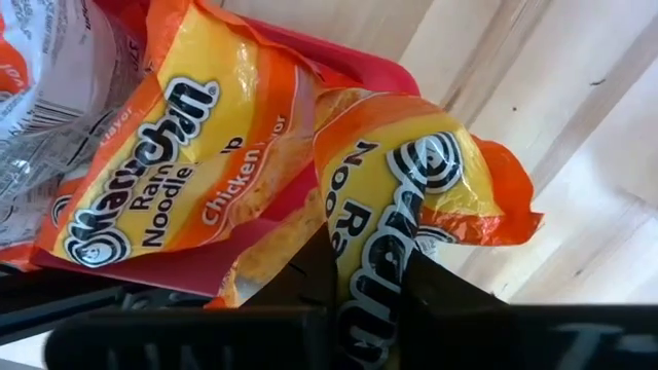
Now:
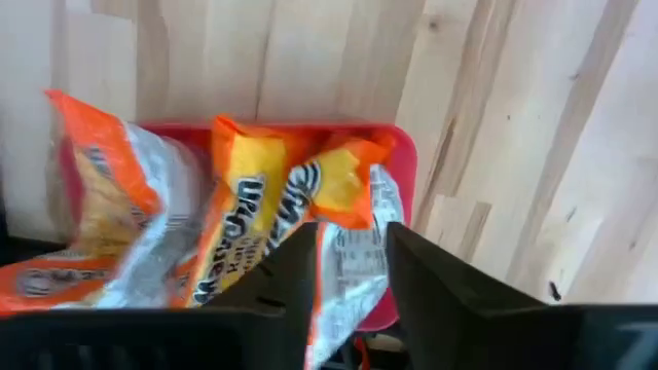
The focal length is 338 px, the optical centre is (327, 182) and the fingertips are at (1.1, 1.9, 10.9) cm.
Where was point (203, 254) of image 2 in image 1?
[95, 173]
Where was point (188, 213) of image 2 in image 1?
[83, 109]
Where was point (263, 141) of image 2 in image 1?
[227, 33]
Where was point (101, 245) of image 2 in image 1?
out of view
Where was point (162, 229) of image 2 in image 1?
[22, 119]
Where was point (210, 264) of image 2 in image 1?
[103, 190]
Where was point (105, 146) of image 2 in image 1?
out of view
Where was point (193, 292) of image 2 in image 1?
[71, 222]
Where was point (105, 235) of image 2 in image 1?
out of view
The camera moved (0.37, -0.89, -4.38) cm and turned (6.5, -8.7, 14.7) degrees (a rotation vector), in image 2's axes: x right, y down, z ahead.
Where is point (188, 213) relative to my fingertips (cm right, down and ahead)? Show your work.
Match in image 1: (83, 109)
Lens distortion: small
Corrected for the turn = (83, 109) rotated by (-6.5, 8.7, -14.7) degrees = (150, 204)
Shift in x = 150 − 188 = -38 px
Pixels from centre = 150 − 327 = -177 px
Depth = (focal length × move right − pixels from centre × move ahead) / shift = (338 × 0.37 − (-177) × (-4.38)) / (-38) = (125.06 − 775.26) / (-38) = -650.2 / (-38) = 17.1 cm
Right of the camera = (x − centre x) × depth / focal length = (188 − 327) × 17.1 / 338 = -7.0 cm
Down from the camera = (y − centre y) × depth / focal length = (213 − 182) × 17.1 / 338 = 1.6 cm
From the fingertips = (right, down, depth) − fingertips = (-7.0, 1.6, 17.1) − (1.1, 1.9, 10.9) = (-8.1, -0.3, 6.2) cm
Between the fingers? no
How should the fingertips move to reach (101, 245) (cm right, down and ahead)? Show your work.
Match in image 1: out of view, so can't triangulate
Estimated depth ≈ 16.6 cm
Right of the camera = (x − centre x) × depth / focal length = (101 − 327) × 16.6 / 338 = -11.1 cm
Down from the camera = (y − centre y) × depth / focal length = (245 − 182) × 16.6 / 338 = 3.1 cm
From the fingertips = (right, down, depth) − fingertips = (-11.1, 3.1, 16.6) − (1.1, 1.9, 10.9) = (-12.2, 1.2, 5.7) cm
Between the fingers? no
